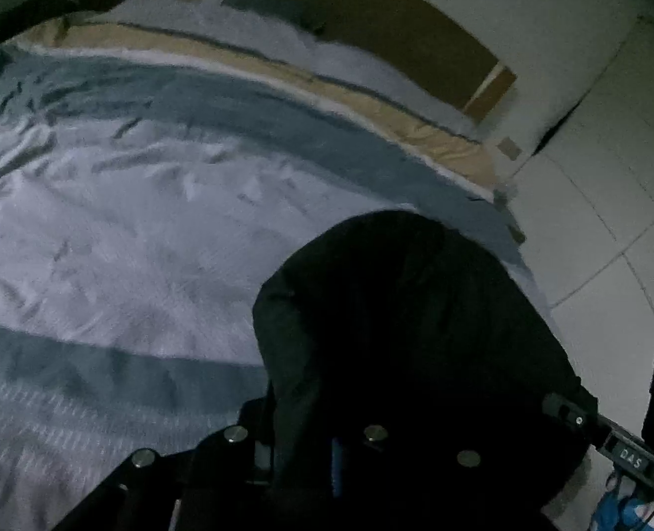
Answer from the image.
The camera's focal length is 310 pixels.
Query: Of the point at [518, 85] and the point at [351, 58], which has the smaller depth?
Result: the point at [351, 58]
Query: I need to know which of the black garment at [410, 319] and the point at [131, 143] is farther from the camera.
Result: the point at [131, 143]
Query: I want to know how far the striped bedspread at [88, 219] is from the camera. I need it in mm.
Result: 219 mm
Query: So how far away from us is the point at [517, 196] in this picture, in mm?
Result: 1492 mm
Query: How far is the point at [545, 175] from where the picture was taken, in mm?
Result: 1319 mm
